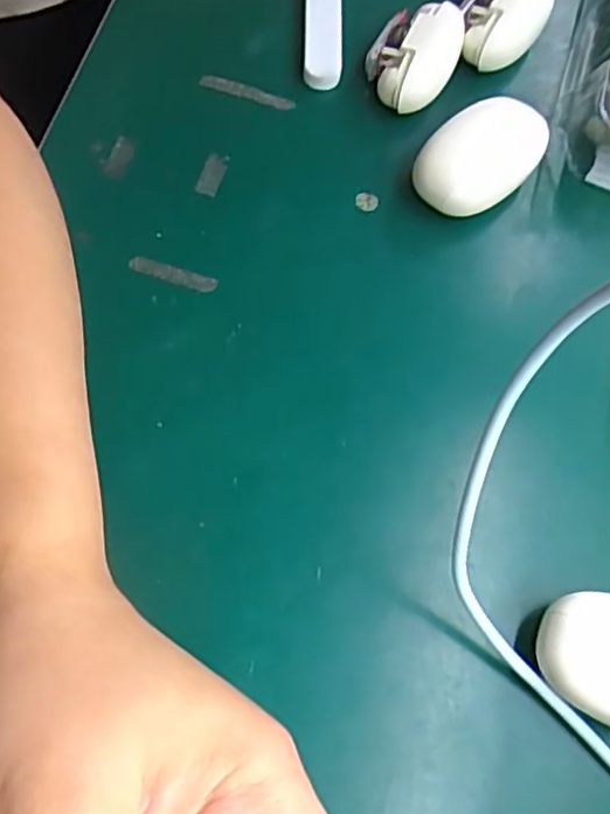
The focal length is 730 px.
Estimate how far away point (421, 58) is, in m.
0.347
